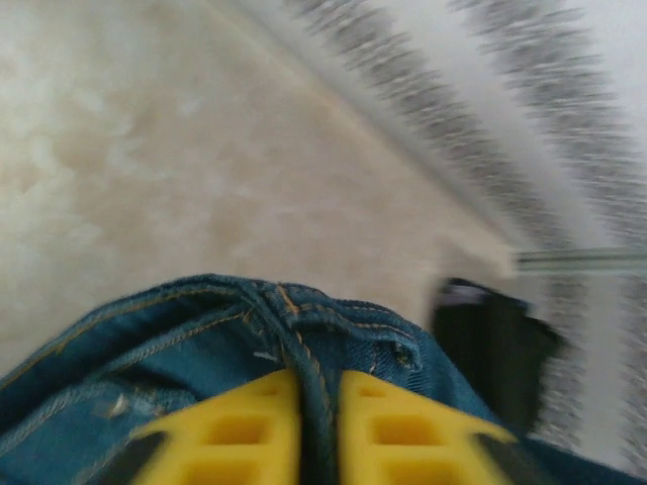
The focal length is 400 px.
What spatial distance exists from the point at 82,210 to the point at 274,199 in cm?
17.6

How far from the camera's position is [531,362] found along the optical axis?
1.915 feet

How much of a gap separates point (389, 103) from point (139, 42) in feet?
0.958

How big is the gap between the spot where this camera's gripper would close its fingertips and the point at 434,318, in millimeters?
518

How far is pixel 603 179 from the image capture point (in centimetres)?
54.0

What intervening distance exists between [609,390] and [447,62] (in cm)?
62.4

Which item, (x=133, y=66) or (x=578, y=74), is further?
(x=578, y=74)

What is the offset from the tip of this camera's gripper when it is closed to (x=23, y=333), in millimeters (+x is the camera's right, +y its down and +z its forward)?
(-197, 25, 169)

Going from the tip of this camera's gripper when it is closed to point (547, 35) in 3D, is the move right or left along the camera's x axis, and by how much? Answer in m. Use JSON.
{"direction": "right", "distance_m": 0.211}

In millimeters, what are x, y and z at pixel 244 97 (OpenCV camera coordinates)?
(-71, -146, 390)

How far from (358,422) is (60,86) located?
0.325 metres

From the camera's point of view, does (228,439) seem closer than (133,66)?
Yes

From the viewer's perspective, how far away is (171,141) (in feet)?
1.112

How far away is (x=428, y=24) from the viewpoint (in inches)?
14.87

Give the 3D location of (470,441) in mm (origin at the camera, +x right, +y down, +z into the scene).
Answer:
(24, 31, 62)

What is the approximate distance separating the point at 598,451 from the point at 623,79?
590mm

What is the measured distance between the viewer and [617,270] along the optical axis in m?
0.728

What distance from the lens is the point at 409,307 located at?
55.5 centimetres

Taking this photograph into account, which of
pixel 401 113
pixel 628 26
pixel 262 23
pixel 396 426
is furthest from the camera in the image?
pixel 401 113

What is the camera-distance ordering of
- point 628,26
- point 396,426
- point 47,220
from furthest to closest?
point 628,26 → point 47,220 → point 396,426

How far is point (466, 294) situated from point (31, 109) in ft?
1.797

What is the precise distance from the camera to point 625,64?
369mm

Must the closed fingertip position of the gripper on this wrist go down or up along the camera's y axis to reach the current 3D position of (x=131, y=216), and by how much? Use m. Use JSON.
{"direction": "up", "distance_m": 0.057}

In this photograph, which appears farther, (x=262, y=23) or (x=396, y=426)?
(x=262, y=23)

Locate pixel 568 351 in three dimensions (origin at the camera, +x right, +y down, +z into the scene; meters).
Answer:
(0.470, 0.196, 0.734)

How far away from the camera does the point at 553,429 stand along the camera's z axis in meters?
0.703

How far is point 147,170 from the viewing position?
324 millimetres
